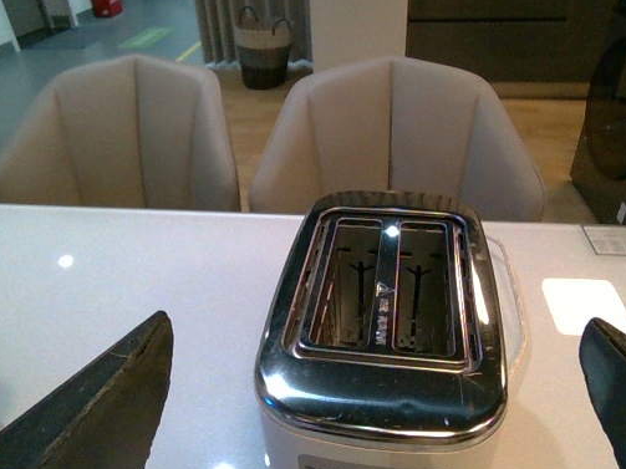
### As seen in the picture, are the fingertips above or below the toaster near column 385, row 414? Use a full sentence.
The fingertips appear above the toaster near column 385, row 414 in the picture.

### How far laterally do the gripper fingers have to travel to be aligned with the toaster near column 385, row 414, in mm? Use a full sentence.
The left-right offset of the toaster near column 385, row 414 with respect to the end effector is 19 mm to the right.

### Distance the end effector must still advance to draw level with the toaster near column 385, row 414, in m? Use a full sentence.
Ignoring sideways offset, the toaster near column 385, row 414 is ahead of the fingertips along the approach axis by 0.102 m.

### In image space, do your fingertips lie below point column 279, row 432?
No.

